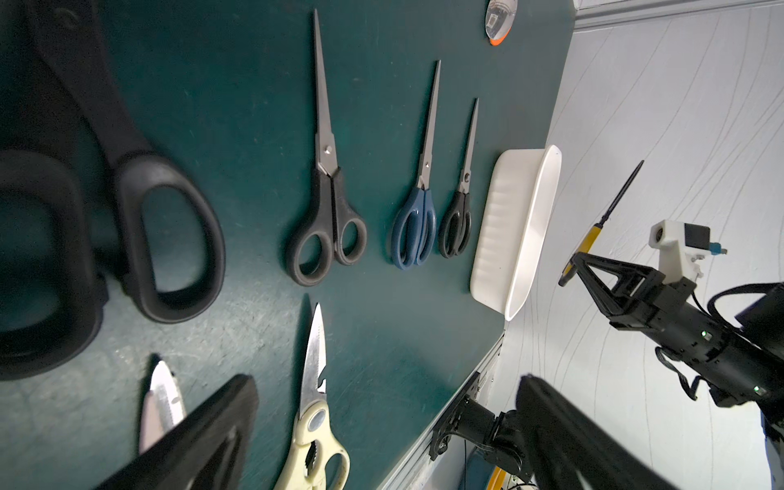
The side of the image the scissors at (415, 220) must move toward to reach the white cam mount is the right.
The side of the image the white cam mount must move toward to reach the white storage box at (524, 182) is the left.
